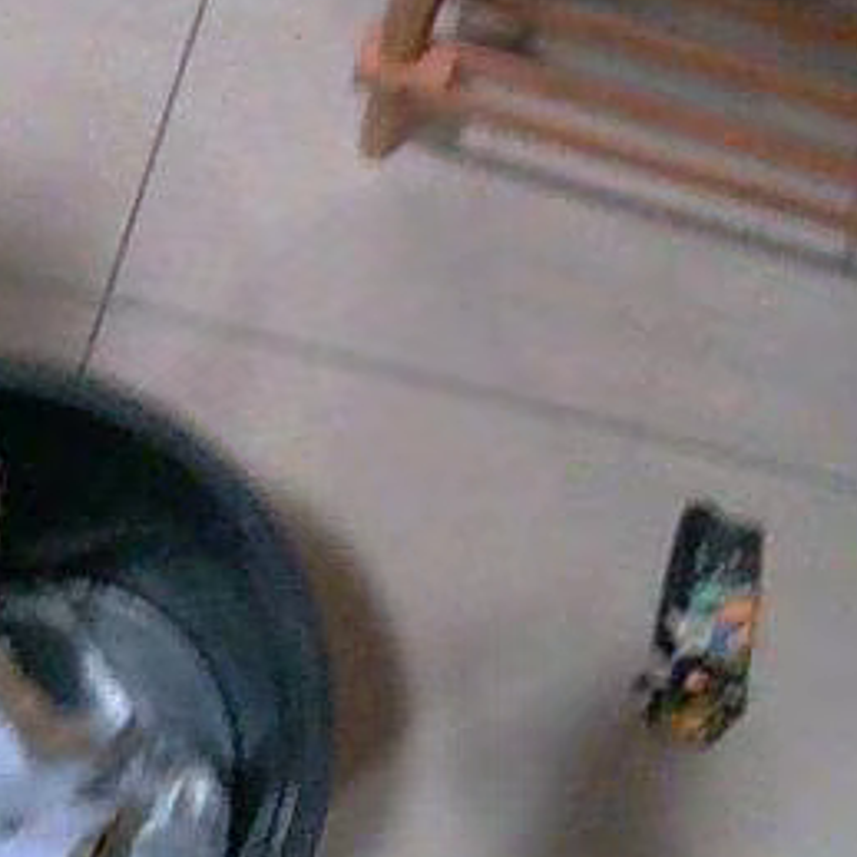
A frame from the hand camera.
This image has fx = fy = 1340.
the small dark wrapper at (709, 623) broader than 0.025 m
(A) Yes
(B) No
(A)
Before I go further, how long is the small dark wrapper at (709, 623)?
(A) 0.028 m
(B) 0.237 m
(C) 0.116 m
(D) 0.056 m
(C)
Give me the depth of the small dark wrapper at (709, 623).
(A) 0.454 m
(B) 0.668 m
(B)
